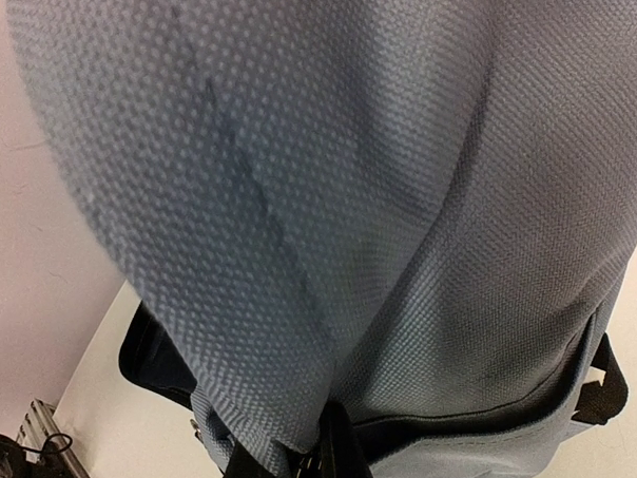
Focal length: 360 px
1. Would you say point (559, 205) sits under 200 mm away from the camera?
yes
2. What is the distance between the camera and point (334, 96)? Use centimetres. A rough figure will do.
6 cm.
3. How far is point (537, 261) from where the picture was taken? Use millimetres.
85 mm or so.
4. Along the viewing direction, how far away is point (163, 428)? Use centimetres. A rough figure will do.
It's 36 cm away.
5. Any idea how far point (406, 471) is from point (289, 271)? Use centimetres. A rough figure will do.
Best guess: 12 cm.
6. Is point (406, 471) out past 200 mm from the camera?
no
